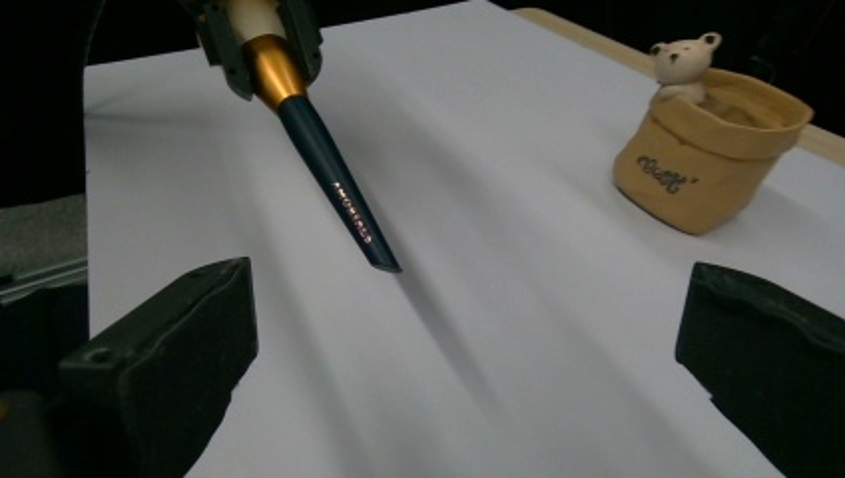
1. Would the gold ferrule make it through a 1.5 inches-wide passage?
yes
